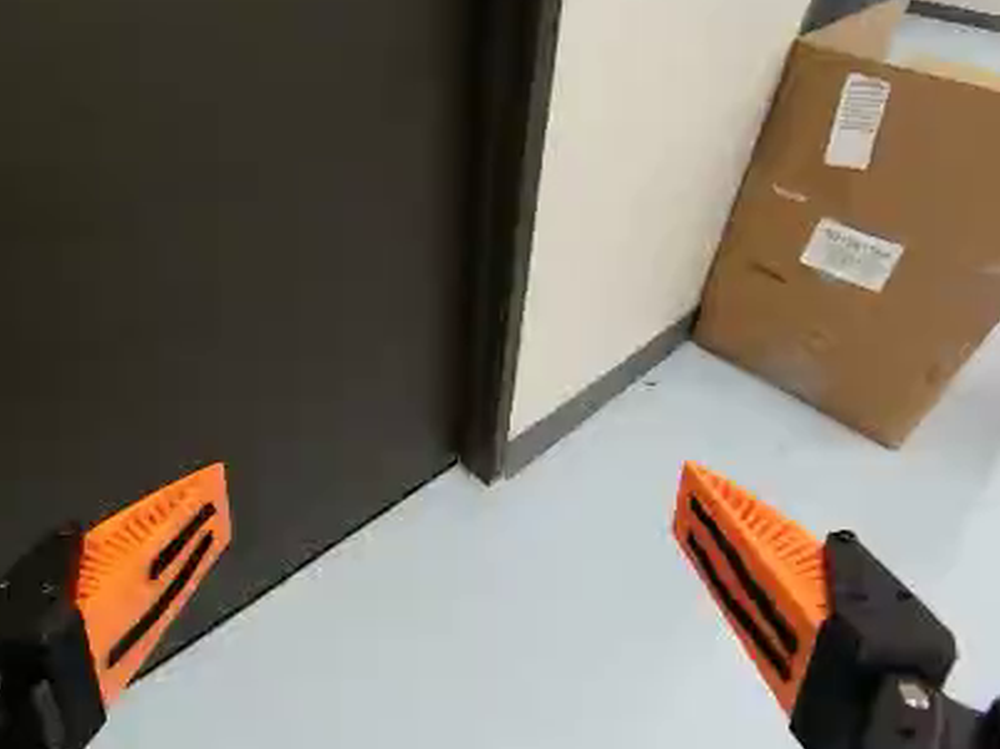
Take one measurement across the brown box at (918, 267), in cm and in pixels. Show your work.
Real size ~ 69.6 cm
Endpoints: (859, 432), (988, 76)
Apparent size = sqrt((988 - 859)**2 + (432 - 76)**2) = 379 px
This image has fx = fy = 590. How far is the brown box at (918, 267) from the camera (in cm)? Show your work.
Distance = focal length * real size / apparent size = 590 * 69.6 / 379 = 108.3 cm
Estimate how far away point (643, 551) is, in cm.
101.1
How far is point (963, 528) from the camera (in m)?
1.059
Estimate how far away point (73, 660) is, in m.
0.113
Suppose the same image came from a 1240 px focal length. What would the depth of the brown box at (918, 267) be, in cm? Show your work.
Distance = focal length * real size / apparent size = 1240 * 69.6 / 379 = 227.7 cm
